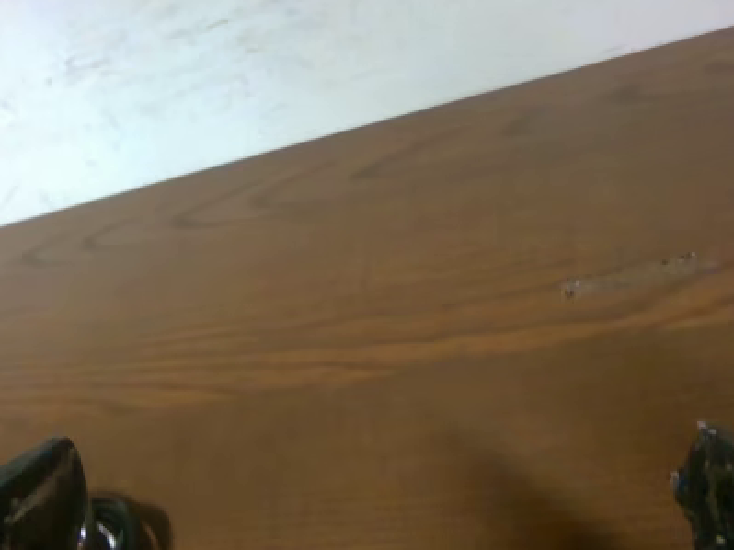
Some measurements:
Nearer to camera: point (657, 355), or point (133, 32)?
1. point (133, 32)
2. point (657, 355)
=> 2
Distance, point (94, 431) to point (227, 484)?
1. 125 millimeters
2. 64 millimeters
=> 1
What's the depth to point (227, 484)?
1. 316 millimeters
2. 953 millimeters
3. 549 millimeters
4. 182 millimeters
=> 1
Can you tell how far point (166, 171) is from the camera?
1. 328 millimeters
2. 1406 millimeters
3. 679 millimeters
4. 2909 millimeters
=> 3
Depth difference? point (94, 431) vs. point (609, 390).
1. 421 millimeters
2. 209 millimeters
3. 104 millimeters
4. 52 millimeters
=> 3
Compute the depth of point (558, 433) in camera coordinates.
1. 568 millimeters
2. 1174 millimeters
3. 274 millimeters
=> 3
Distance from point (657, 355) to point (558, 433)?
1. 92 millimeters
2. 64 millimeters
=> 2
